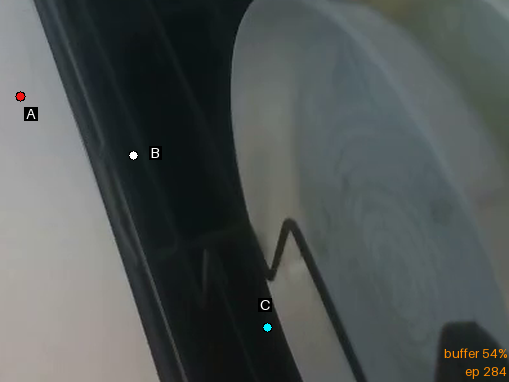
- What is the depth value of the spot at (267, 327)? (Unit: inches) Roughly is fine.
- Roughly 13 inches
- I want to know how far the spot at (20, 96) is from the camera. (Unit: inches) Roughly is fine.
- Roughly 16 inches
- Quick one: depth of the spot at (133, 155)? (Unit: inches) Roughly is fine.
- Roughly 14 inches
